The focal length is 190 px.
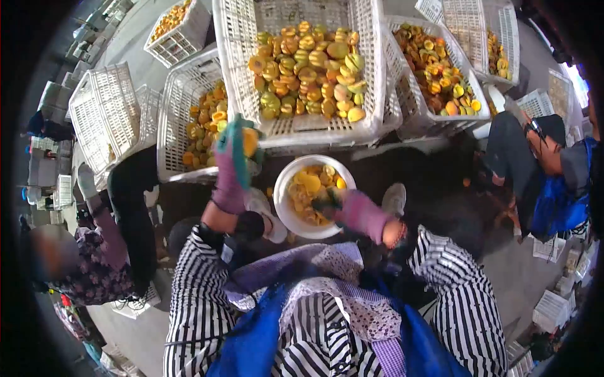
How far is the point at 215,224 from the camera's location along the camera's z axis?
0.951 feet

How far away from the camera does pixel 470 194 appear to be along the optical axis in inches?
29.35

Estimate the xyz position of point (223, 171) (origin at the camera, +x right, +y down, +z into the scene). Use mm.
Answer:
(-139, -30, 283)

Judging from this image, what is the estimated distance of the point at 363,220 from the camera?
0.306 m

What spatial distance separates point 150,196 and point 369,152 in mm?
1227

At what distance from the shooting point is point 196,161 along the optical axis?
0.709 metres

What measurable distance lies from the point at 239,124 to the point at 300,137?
8.63 inches

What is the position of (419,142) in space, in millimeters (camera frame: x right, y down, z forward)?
(503, -222, 777)

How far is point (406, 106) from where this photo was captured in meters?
0.617

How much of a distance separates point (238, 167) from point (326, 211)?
164mm

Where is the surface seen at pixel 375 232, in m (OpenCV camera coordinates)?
(0.105, 0.068, 0.298)

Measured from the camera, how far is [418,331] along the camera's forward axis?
0.550 ft

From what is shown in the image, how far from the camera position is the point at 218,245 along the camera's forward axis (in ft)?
0.955

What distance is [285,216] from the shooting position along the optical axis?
611 millimetres

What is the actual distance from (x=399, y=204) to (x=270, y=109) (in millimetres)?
594

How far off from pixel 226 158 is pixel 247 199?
53.7cm

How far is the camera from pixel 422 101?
0.497 m
